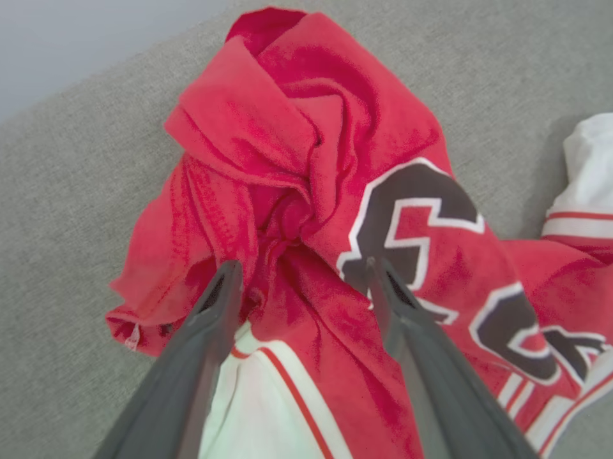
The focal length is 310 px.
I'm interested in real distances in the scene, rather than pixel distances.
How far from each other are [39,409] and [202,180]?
5.59 inches

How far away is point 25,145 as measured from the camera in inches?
6.90

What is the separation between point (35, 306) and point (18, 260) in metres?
0.03

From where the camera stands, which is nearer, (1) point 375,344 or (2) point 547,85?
(1) point 375,344

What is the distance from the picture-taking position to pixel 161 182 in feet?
0.57

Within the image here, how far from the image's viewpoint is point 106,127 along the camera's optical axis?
7.09 inches

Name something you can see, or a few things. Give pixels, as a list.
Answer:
- garment [295, 139]

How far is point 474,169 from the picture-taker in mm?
194

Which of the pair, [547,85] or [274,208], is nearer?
[274,208]

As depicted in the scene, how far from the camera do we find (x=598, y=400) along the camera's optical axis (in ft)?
0.59

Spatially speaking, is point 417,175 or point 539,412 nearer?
point 417,175

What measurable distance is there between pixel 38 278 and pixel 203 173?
0.385 ft

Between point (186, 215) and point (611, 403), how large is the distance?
0.27m

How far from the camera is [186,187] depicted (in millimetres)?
120

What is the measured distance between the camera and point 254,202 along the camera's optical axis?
12.7 cm

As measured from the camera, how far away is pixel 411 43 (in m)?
0.21

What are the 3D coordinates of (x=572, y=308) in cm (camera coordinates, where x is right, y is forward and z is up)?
(12.4, 13.8, -3.7)

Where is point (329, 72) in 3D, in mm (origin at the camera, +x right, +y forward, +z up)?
(10, 140, 70)
